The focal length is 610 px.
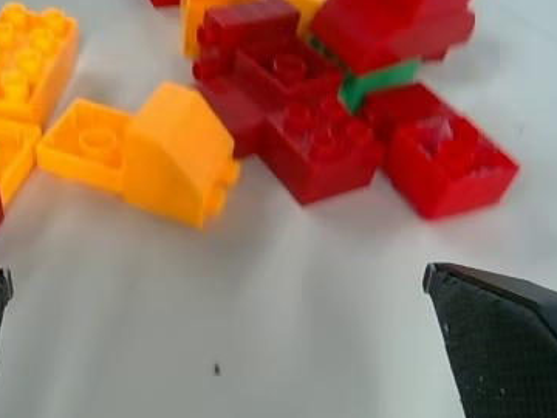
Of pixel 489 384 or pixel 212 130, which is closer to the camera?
pixel 489 384

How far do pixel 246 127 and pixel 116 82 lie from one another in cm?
6.0

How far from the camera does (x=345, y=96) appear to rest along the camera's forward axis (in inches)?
9.19

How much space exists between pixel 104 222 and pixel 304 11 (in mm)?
121

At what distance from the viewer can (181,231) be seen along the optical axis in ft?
0.62

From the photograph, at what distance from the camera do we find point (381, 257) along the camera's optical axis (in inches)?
7.82

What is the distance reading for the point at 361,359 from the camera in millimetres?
169

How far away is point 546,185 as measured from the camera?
238 millimetres

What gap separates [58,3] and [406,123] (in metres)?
0.16

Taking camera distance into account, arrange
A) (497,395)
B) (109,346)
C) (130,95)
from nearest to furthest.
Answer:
(497,395)
(109,346)
(130,95)

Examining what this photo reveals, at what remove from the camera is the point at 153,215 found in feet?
0.63

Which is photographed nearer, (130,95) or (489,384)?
(489,384)

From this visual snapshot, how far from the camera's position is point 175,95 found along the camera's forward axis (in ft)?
0.61

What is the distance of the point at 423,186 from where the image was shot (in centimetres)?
21.1

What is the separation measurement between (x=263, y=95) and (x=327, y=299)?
0.08 metres

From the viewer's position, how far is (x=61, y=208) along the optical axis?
18.6cm

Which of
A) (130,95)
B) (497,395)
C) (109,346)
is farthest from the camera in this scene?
(130,95)

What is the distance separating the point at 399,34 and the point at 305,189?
0.07 metres

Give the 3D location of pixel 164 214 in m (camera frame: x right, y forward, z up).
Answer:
(-0.035, 0.186, -0.002)

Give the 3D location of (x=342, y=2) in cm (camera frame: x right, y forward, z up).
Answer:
(2.3, 23.4, 7.5)

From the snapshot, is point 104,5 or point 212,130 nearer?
point 212,130

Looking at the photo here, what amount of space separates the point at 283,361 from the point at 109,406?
0.05 m

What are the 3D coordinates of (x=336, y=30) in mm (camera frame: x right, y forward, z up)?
(20, 228, 64)
